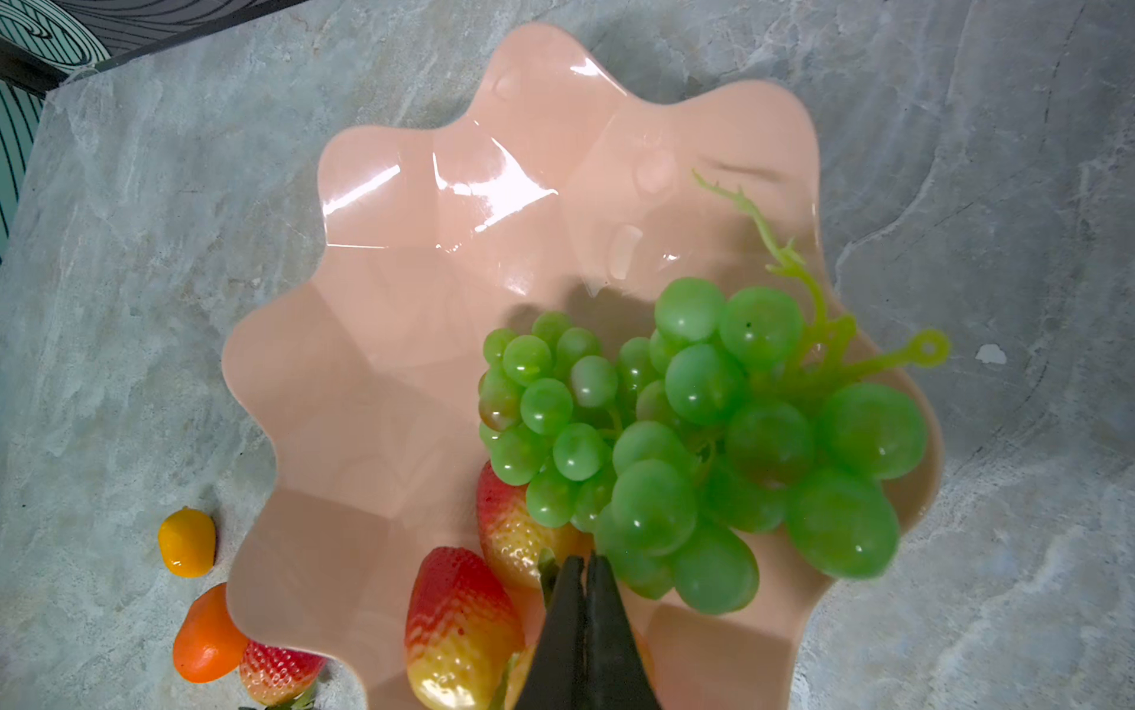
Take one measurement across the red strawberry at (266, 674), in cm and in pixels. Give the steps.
True size ≈ 3.6 cm
Opposite edges: (239, 668), (312, 684)
Size in pixels = √((312 - 239)² + (684 - 668)²) = 75 px
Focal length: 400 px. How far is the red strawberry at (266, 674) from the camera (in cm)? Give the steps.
Depth = focal length · true size / size in pixels = 400 · 3.6 / 75 = 19.2 cm
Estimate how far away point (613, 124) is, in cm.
16.2
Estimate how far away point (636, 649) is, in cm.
6.7
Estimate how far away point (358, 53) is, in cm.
28.4
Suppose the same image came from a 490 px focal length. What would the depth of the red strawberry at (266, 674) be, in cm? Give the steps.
Depth = focal length · true size / size in pixels = 490 · 3.6 / 75 = 23.5 cm
